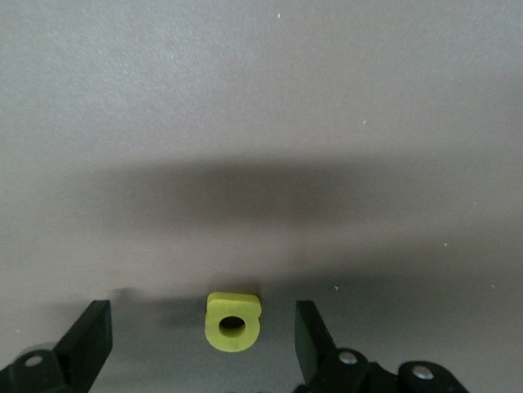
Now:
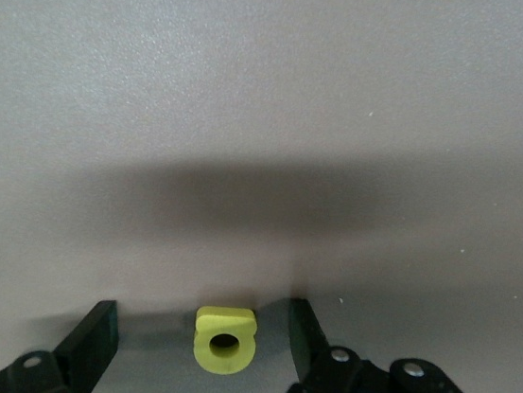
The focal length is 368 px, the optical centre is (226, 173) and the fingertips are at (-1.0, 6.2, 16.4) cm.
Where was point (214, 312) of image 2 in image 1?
[223, 297]
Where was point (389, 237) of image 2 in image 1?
[380, 231]
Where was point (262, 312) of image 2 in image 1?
[266, 297]
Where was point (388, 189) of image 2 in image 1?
[379, 189]
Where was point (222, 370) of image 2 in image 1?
[230, 349]
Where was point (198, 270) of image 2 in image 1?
[209, 260]
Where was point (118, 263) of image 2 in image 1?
[137, 254]
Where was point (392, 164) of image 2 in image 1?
[383, 166]
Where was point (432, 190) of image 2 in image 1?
[419, 190]
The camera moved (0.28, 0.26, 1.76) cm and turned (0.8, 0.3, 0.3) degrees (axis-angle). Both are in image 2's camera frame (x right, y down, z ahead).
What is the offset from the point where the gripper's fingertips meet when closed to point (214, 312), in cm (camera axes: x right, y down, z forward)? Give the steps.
Match in image 1: (223, 297)
Lens distortion: small
Without the rotation = (223, 297) rotated by (-0.8, -0.3, -0.3) degrees = (222, 303)
Shift in y = 303 − 312 = -9 px, too small to triangulate
Depth ≈ 14.6 cm
Right of the camera = (x − centre x) × depth ÷ focal length = (214 − 226) × 14.6 ÷ 368 = -0.5 cm
Down from the camera = (y − centre y) × depth ÷ focal length = (312 − 173) × 14.6 ÷ 368 = 5.5 cm
From the fingertips = (right, down, depth) − fingertips = (-0.5, 5.5, 14.6) − (-1.0, 6.2, 16.4) = (0.5, -0.7, -1.8) cm
Would the fingertips close on that exact spot? yes
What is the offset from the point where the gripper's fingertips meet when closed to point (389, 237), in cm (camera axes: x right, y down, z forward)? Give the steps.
Match in image 1: (380, 231)
Lens distortion: small, but the parallax is too slight for a reliable depth
Depth ≈ 14.8 cm
Right of the camera = (x − centre x) × depth ÷ focal length = (389 − 226) × 14.8 ÷ 368 = 6.6 cm
Down from the camera = (y − centre y) × depth ÷ focal length = (237 − 173) × 14.8 ÷ 368 = 2.6 cm
From the fingertips = (right, down, depth) − fingertips = (6.6, 2.6, 14.8) − (-1.0, 6.2, 16.4) = (7.6, -3.6, -1.6) cm
Would the fingertips close on that exact spot? no
